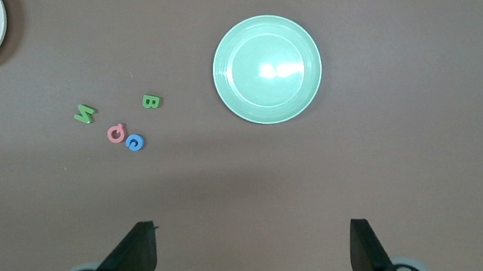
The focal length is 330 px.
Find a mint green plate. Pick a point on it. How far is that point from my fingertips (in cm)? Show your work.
Where the fingertips would meet: at (252, 225), depth ~ 16.4 cm
Mint green plate: at (267, 64), depth ~ 61.9 cm
Forward = object depth - fingertip depth = 61.9 - 16.4 = 45.5 cm
Right of the fingertips ~ -0.2 cm
Down from the fingertips ~ -13.8 cm
Distance = sqrt(forward**2 + right**2 + down**2) = sqrt(45.5**2 + (-0.2)**2 + (-13.8)**2) = 47.5 cm
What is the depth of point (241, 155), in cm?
63.1
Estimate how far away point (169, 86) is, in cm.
63.0
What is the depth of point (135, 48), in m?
0.628
